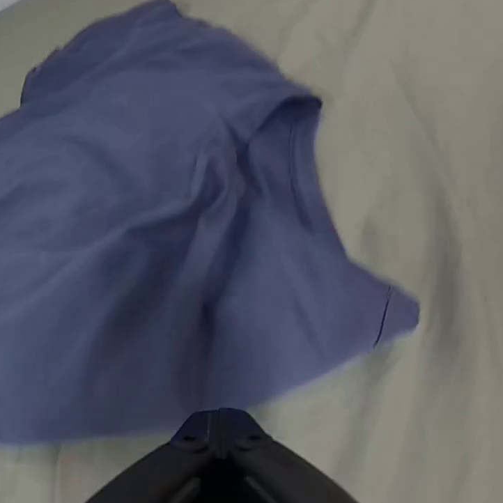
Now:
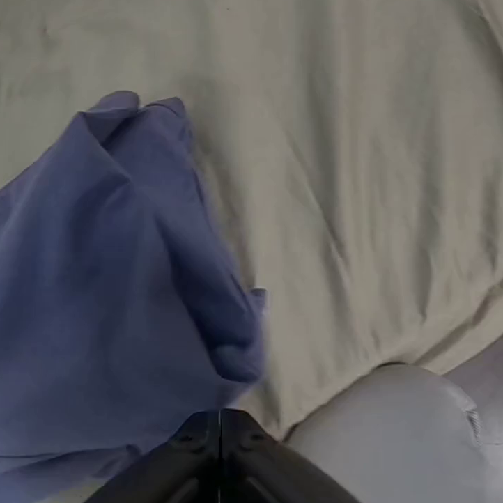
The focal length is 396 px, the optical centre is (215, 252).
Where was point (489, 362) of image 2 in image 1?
out of view
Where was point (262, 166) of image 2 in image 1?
[483, 444]
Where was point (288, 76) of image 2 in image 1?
out of view
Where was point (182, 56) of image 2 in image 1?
[411, 248]
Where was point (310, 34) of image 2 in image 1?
out of view
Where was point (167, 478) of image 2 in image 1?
on the gripper
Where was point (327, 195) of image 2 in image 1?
out of view
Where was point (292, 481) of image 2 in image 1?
on the gripper
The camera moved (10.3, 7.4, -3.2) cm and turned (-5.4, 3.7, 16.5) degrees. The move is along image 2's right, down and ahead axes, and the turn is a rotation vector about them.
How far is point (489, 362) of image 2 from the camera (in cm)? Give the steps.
Match in image 1: out of view, so can't triangulate
Estimated depth ≈ 50.7 cm
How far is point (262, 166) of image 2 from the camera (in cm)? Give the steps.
Match in image 1: (483, 444)
Lens distortion: too large to triangulate
Estimated depth ≈ 17.8 cm
